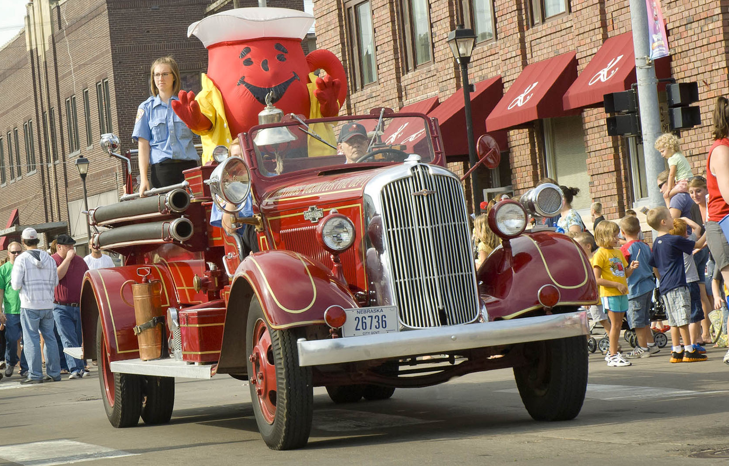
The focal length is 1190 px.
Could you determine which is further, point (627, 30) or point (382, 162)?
point (627, 30)

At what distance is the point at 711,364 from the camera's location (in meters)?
11.2

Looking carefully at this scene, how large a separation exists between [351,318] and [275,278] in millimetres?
538

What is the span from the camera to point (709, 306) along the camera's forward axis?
13.7m

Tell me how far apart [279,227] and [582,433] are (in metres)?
2.53

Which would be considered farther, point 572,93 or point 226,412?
point 572,93

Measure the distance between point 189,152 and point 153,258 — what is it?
1.00 meters

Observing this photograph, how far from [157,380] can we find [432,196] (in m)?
3.72

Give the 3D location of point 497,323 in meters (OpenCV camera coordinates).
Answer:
(0.80, 0.55, 7.18)

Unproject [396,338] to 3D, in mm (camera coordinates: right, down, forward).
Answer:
(188, 618, 6959)

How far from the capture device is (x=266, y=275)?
7298 millimetres

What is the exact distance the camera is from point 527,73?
66.1 feet

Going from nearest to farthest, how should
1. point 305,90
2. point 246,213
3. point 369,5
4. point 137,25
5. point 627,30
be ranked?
point 246,213 → point 305,90 → point 627,30 → point 369,5 → point 137,25

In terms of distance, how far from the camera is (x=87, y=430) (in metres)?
9.94

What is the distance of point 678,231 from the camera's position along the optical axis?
11909 millimetres

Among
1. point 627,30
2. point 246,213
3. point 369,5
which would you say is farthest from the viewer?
point 369,5

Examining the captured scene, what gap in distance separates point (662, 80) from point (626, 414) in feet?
25.4

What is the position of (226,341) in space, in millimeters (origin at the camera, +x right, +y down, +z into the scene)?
(-942, 745, 8157)

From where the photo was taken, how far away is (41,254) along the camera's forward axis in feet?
54.7

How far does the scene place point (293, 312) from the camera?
7.06m

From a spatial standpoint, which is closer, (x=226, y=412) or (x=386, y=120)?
(x=386, y=120)

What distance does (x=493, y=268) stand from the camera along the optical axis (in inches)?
310

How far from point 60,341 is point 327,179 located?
10.7 meters
